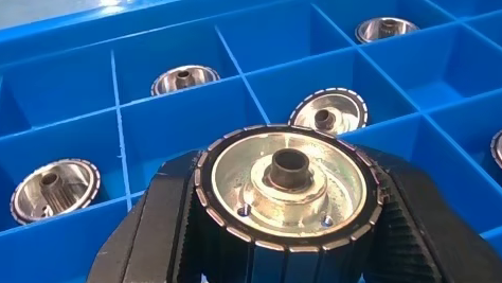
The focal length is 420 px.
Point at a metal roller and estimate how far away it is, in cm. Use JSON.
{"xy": [291, 198], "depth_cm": 7.3}
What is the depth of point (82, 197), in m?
0.168
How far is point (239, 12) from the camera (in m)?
0.219
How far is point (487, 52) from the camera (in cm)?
20.3
